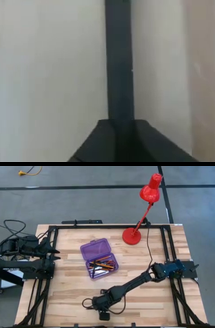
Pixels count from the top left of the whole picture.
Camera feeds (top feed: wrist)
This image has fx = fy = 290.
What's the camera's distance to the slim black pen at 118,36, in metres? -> about 0.101 metres
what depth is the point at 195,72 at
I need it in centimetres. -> about 9.7 centimetres
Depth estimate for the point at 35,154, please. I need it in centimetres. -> about 10.7 centimetres
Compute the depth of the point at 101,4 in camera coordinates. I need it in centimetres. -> about 10.3 centimetres
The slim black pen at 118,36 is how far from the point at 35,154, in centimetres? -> about 5.3 centimetres
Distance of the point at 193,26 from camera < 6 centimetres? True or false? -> false
